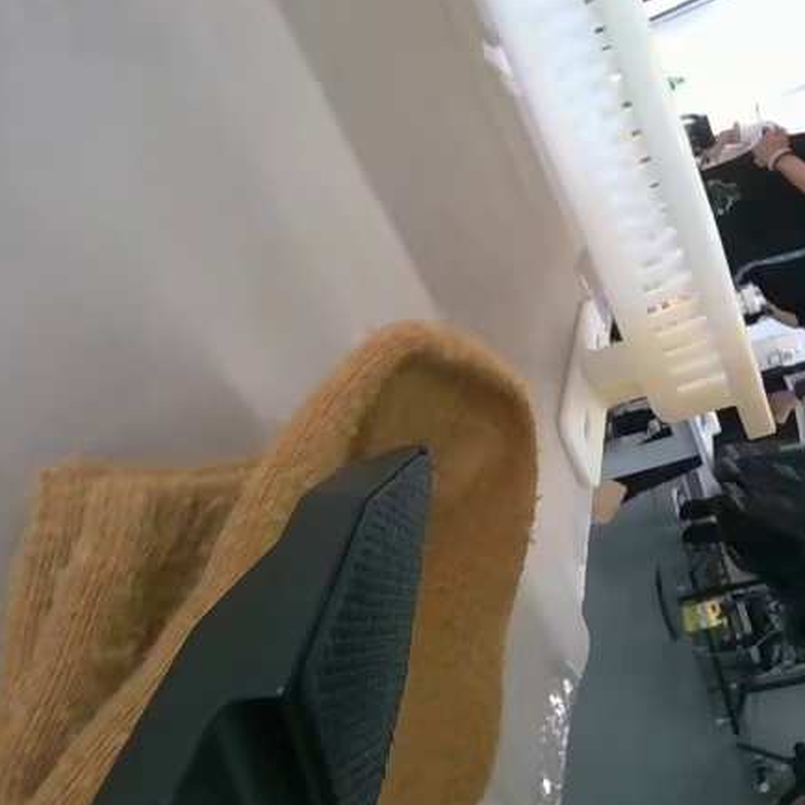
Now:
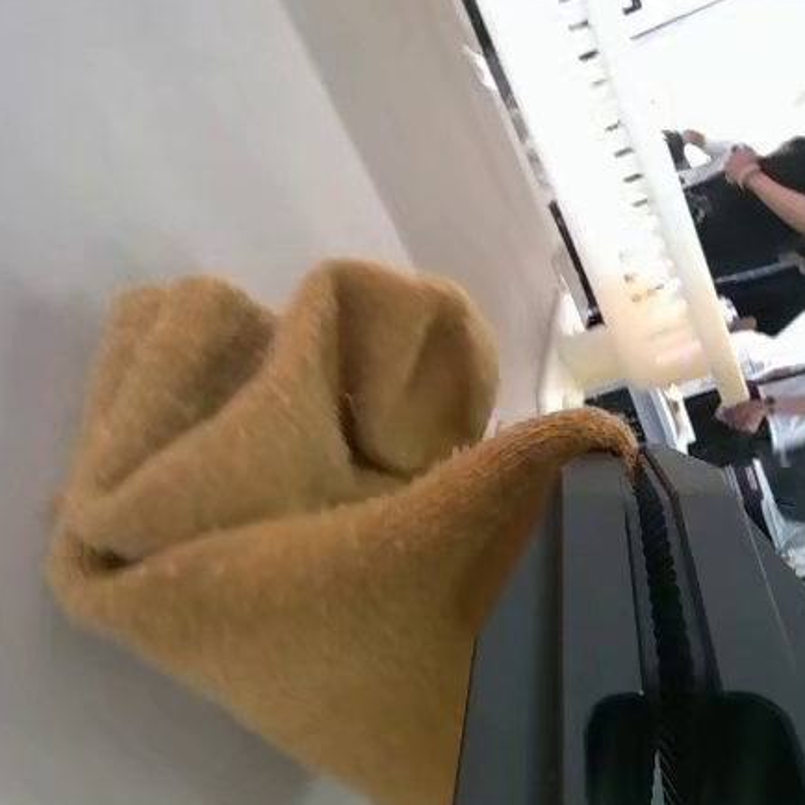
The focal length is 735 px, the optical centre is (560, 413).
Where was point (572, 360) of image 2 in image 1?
[595, 375]
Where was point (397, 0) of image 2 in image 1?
out of view
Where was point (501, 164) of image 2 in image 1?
[522, 164]
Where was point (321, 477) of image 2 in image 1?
hidden
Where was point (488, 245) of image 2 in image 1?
[507, 256]
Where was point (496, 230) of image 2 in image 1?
[515, 239]
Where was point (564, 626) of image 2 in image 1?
on the gripper
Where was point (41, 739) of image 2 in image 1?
out of view
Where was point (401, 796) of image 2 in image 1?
out of view
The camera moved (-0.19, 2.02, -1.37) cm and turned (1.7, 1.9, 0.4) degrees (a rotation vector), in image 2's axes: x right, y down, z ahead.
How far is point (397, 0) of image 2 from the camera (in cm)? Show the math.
Match in image 1: out of view, so can't triangulate
Depth: about 36.4 cm
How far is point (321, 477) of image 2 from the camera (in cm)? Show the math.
Match in image 1: hidden, so can't triangulate
Depth: about 12.0 cm
